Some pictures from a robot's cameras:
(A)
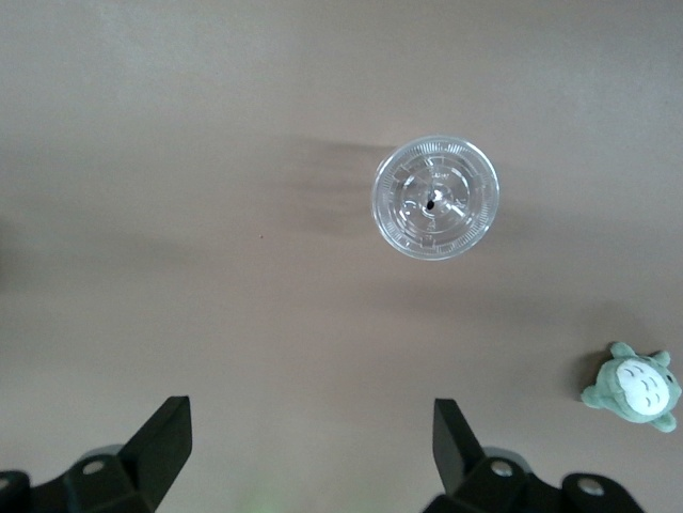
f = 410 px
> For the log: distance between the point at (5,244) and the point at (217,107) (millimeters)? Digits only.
304
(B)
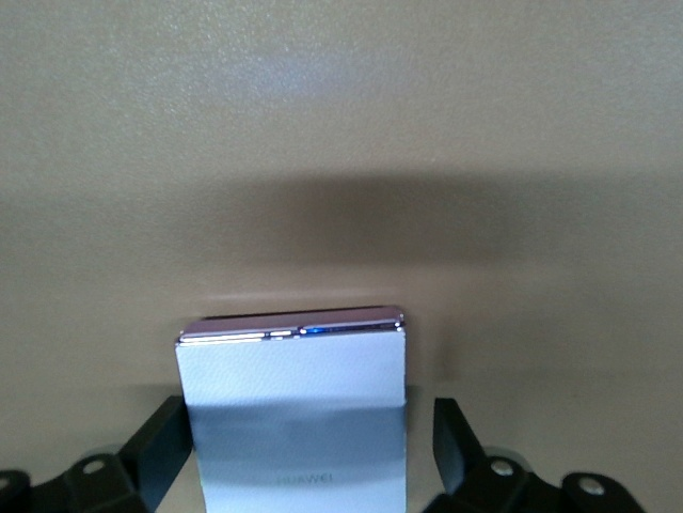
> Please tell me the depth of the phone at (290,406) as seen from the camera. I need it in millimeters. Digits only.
138
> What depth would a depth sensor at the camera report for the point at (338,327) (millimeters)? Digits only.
136
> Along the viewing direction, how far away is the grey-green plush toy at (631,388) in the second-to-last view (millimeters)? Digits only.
475
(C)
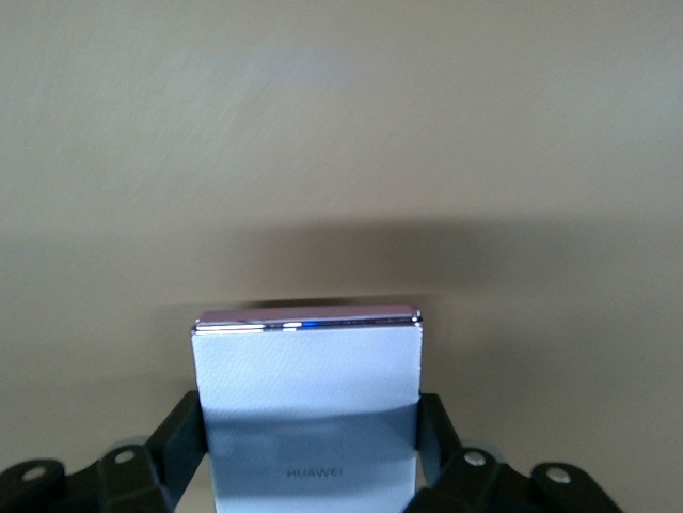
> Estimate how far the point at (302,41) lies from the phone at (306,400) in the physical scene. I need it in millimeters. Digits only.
131
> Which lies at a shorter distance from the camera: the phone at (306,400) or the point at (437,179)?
phone at (306,400)
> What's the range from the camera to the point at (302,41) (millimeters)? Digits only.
155
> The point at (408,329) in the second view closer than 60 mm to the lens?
no
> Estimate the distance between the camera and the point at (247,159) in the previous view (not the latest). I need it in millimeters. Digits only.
130
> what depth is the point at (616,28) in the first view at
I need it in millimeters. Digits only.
407
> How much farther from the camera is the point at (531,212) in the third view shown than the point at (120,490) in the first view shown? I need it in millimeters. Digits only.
71
